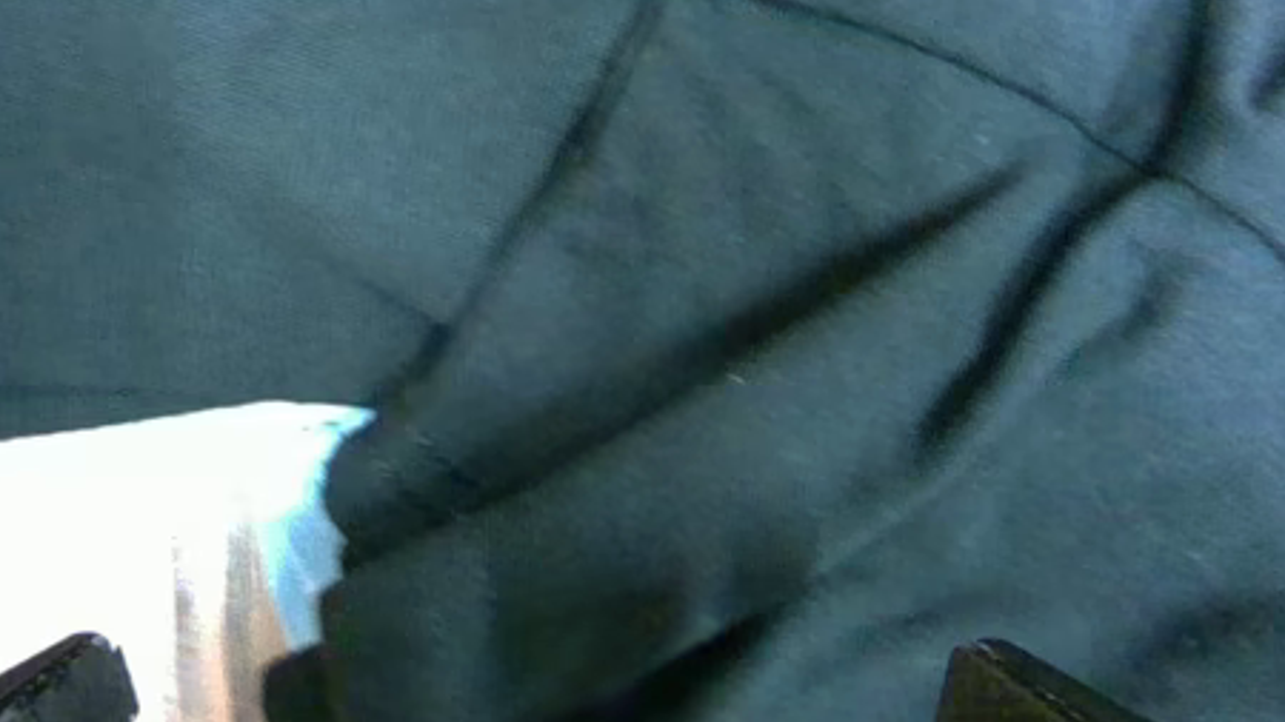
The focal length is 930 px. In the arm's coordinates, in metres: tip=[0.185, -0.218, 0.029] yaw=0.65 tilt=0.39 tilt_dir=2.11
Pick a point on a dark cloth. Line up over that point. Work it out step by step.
Dark cloth: pixel (832, 192)
Spot straight below the gripper: (523, 593)
Error right in the picture ≈ 0.042 m
Error up in the picture ≈ 0.055 m
Picture right, in the arm's axes = (cos(yaw), sin(yaw)) = (cos(0.65), sin(0.65)) = (0.796, 0.605)
Picture up, in the arm's axes = (-sin(yaw), cos(yaw)) = (-0.605, 0.796)
Move = error right × picture right + error up × picture up = 0.042 × (0.796, 0.605) + 0.055 × (-0.605, 0.796) = (0.000, 0.069) m
Target = tip + move = (0.185, -0.218) + (0.000, 0.069) = (0.185, -0.149) m
Distance to move = √(0.000² + 0.069²) = 0.069 m
Lined up before the move (within 0.02 m)? 0.069 ≥ 0.02, so no
